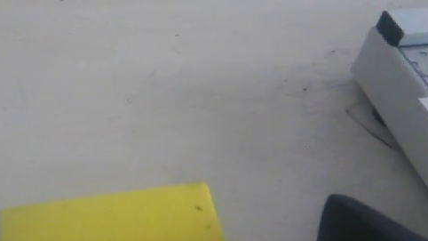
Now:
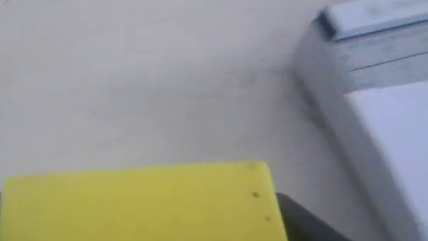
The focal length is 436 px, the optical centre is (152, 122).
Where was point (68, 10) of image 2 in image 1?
[124, 6]
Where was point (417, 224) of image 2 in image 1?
out of view
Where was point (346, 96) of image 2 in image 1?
[420, 100]
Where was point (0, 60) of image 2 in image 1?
[49, 43]
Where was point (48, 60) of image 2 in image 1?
[95, 47]
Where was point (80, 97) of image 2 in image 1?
[120, 83]
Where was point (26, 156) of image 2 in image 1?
[54, 130]
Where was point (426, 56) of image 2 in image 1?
out of view
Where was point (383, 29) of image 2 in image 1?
out of view
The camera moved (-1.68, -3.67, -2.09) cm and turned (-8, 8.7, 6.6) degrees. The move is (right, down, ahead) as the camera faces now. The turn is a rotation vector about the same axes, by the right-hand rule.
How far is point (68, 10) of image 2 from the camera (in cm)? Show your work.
Same point in image 1: (124, 6)
Lens distortion: small
Without the rotation = (124, 6) rotated by (8, -8.7, -6.6) degrees = (35, -58)
Parallax in y = -58 - 10 = -68 px
Pixels from centre = -58 - 122 = -180 px
Depth = (focal length * move down - pixels from centre * move ahead) / parallax = (436 * (-3.67) - (-180) * (-2.09)) / (-68) = (-1600.12 - 376.2) / (-68) = -1976.32 / (-68) = 29.1 cm
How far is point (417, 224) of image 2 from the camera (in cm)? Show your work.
Same point in image 1: out of view, so can't triangulate
Depth by eye ~ 18.8 cm
